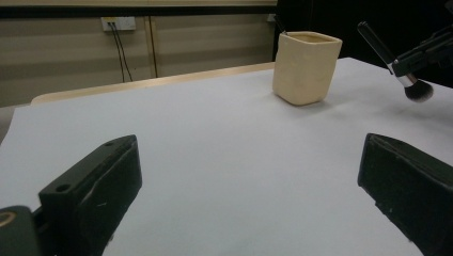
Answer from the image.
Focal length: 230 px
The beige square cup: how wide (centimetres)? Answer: 9.5 cm.
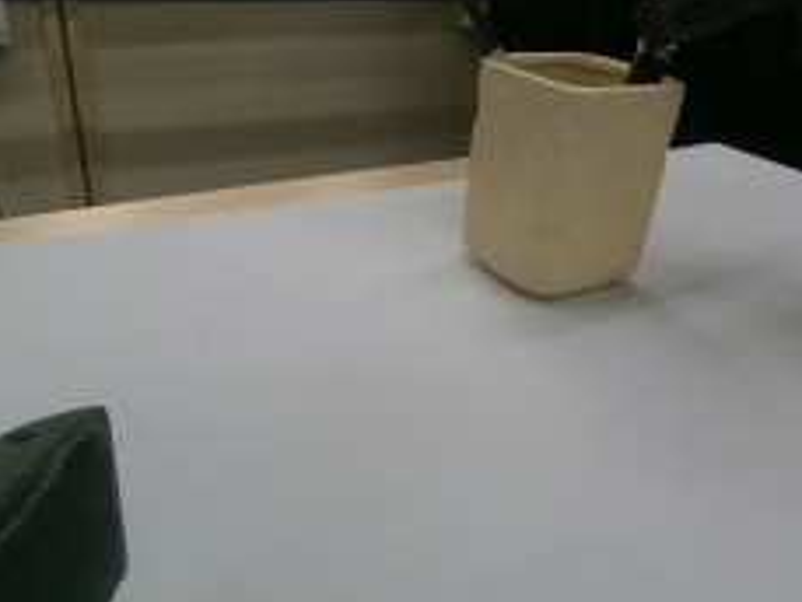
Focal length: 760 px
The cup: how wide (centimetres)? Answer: 9.6 cm.
